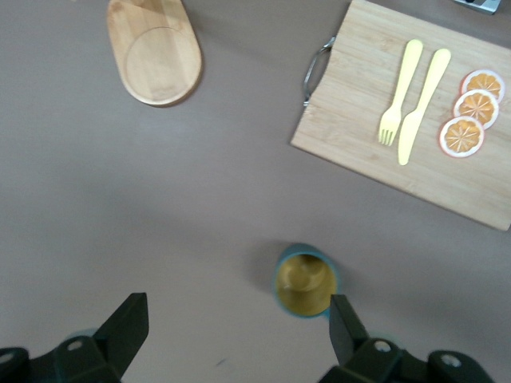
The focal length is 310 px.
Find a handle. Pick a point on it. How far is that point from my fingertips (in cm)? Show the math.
Where the fingertips would meet: pixel (238, 311), depth ~ 16.4 cm
Handle: pixel (413, 47), depth ~ 44.2 cm
Forward = object depth - fingertip depth = 44.2 - 16.4 = 27.8 cm
Right of the fingertips ~ 23.5 cm
Down from the fingertips ~ -27.5 cm
Total distance = sqrt(forward**2 + right**2 + down**2) = sqrt(27.8**2 + 23.5**2 + (-27.5)**2) = 45.6 cm
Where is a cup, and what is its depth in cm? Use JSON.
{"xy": [306, 277], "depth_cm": 47.4}
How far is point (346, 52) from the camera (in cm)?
45.8
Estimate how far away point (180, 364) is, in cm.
49.3
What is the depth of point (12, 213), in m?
0.532
